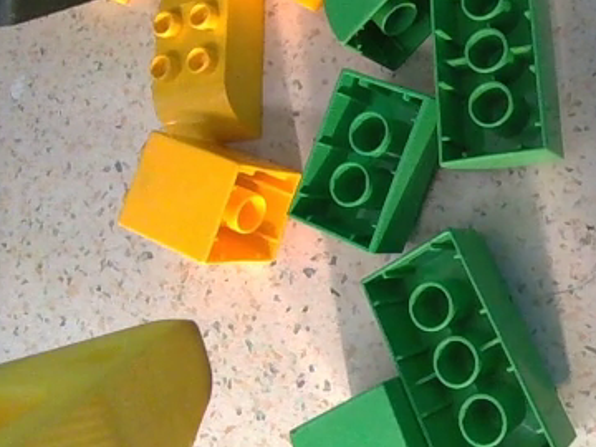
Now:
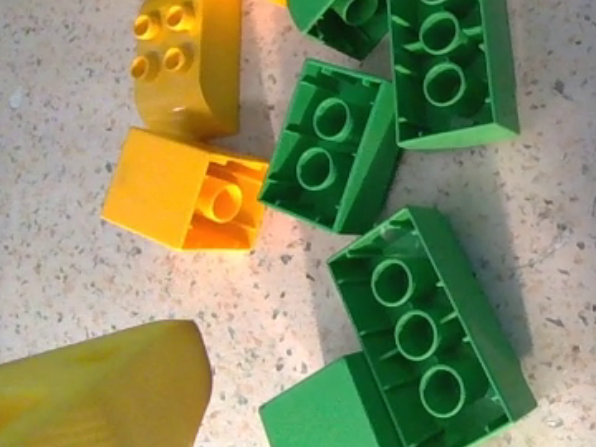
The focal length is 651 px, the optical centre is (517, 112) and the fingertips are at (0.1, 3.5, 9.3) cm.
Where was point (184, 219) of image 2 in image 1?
[210, 231]
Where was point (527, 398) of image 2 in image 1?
[566, 428]
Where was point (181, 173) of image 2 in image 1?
[205, 181]
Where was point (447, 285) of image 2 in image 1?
[490, 312]
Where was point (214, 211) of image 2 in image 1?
[238, 221]
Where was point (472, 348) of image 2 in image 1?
[516, 379]
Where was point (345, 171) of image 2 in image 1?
[382, 188]
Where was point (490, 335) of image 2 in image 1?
[531, 363]
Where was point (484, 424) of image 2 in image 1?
out of view
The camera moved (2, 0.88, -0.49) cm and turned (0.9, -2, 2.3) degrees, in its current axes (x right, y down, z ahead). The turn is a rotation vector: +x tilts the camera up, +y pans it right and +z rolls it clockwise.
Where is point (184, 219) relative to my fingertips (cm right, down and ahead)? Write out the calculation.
Match in image 1: (210, 231)
Lens distortion: small
Without the rotation = (210, 231) rotated by (-0.9, 2, -2.3) degrees = (242, 251)
Shift in x = 242 - 184 = 58 px
Pixels from centre = 242 - 517 = -275 px
Depth = (focal length * move right - pixels from centre * move ahead) / shift = (651 * 2 - (-275) * (-0.49)) / 58 = (1302 - 134.75) / 58 = 1167.25 / 58 = 20.1 cm
Right of the camera = (x - centre x) * depth / focal length = (184 - 517) * 20.1 / 651 = -10.3 cm
Down from the camera = (y - centre y) * depth / focal length = (219 - 112) * 20.1 / 651 = 3.3 cm
From the fingertips = (right, down, depth) - fingertips = (-10.3, 3.3, 20.1) - (0.1, 3.5, 9.3) = (-10.4, -0.2, 10.8) cm
If I closed now, would that point be between the fingertips? no
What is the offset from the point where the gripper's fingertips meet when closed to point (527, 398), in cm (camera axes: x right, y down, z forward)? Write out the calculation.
Match in image 1: (566, 428)
Lens distortion: small
Without the rotation = (566, 428) rotated by (-0.9, 2, -2.3) degrees = (602, 439)
Shift in x = 602 - 527 = 75 px
Pixels from centre = 602 - 517 = 85 px
Depth = (focal length * move right - pixels from centre * move ahead) / shift = (651 * 2 - 85 * (-0.49)) / 75 = (1302 - (-41.65)) / 75 = 1343.65 / 75 = 17.9 cm
Right of the camera = (x - centre x) * depth / focal length = (527 - 517) * 17.9 / 651 = 0.3 cm
Down from the camera = (y - centre y) * depth / focal length = (398 - 112) * 17.9 / 651 = 7.9 cm
From the fingertips = (right, down, depth) - fingertips = (0.3, 7.9, 17.9) - (0.1, 3.5, 9.3) = (0.2, 4.4, 8.6) cm
If I closed now, would that point be between the fingertips? no
